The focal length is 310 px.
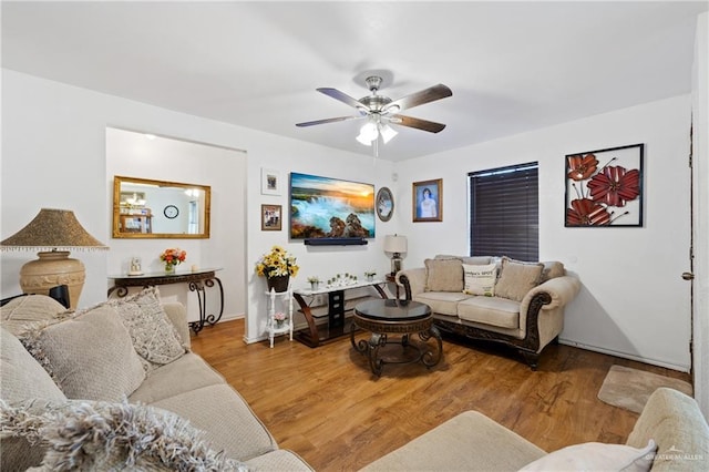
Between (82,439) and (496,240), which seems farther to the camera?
(496,240)

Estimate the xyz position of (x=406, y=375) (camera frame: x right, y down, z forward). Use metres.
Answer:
(0.44, 1.20, 2.71)

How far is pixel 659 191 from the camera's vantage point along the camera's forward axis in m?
2.88

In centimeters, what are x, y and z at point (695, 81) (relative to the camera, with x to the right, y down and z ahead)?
(213, -97, 196)

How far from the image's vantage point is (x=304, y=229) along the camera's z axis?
4039mm

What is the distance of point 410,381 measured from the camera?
8.51 ft

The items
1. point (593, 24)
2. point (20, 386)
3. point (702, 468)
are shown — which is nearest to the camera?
point (702, 468)

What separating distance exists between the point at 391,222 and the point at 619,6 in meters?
3.74

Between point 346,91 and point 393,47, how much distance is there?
680 millimetres

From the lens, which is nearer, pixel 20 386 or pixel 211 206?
pixel 20 386

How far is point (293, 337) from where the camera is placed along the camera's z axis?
3.68 m

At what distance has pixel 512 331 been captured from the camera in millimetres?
2930

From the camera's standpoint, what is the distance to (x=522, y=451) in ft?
3.69

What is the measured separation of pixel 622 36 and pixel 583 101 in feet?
3.42

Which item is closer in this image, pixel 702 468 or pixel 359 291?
pixel 702 468

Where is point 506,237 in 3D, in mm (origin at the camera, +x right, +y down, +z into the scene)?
(1934, 21, 3984)

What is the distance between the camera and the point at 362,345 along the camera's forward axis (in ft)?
10.5

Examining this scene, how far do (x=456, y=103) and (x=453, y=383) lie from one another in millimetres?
2437

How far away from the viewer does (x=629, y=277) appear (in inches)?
120

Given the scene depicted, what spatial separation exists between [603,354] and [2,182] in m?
5.37

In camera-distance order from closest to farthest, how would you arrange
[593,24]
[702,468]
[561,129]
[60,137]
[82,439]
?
1. [82,439]
2. [702,468]
3. [593,24]
4. [60,137]
5. [561,129]

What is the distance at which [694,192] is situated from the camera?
6.52ft

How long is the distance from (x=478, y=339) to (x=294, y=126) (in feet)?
10.1
